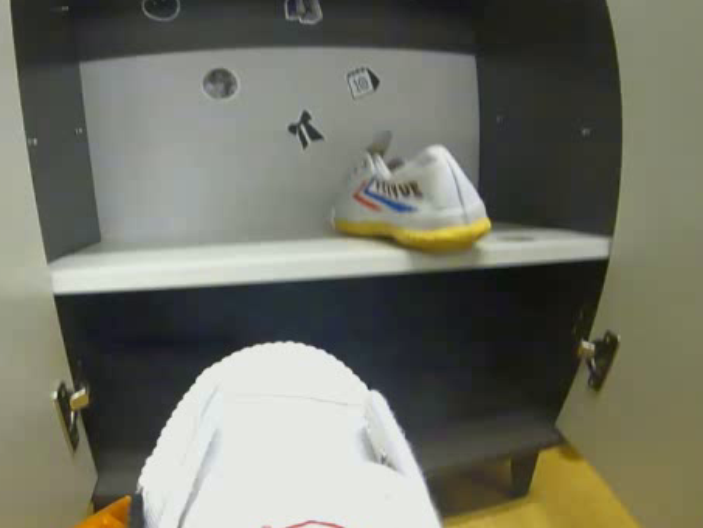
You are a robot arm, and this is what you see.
The spot at pixel 51,261 has a depth from the camera of 31.7 cm.
From the spot at pixel 3,184 to the shoe cabinet at pixel 267,31 it is 39.7 cm.
Measured point to point, the spot at pixel 467,305 and the spot at pixel 131,34 are 52.5 cm apart.
The camera's distance to the shoe cabinet at pixel 267,31 is greater than its distance to the spot at pixel 3,184 by 29.3 cm.
Measured from the camera, the farther of the spot at pixel 190,58 and the spot at pixel 311,135 is the spot at pixel 311,135.
